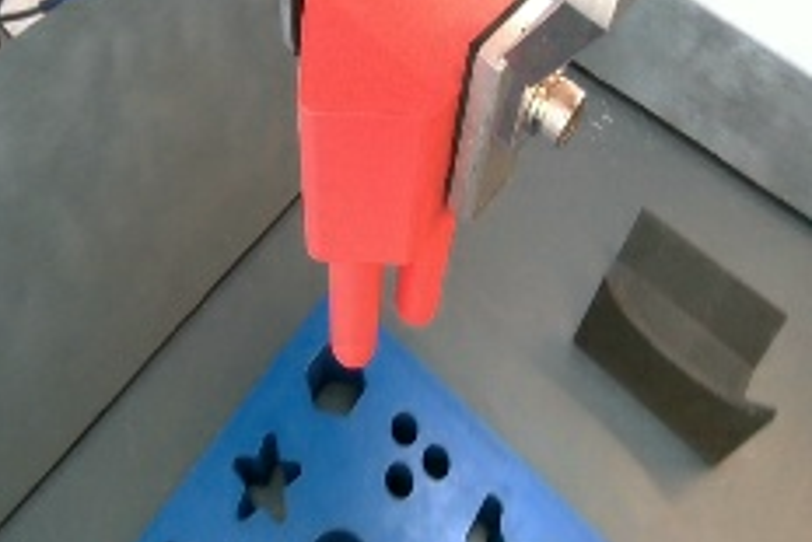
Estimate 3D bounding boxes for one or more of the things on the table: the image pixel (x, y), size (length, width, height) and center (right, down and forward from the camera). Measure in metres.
1. black plastic block: [670, 323]; [0.118, 0.111, 0.066]; [0.217, 0.016, 0.453] m

